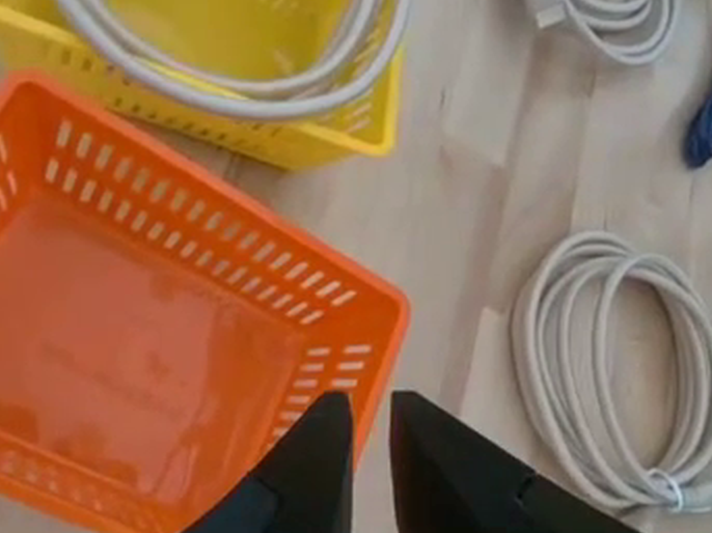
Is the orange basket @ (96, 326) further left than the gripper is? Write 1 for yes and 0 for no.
1
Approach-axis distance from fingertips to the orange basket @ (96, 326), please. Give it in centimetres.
Around 13.4 centimetres
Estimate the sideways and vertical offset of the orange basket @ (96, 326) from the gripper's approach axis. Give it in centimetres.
Left 9.0 centimetres, then down 3.5 centimetres
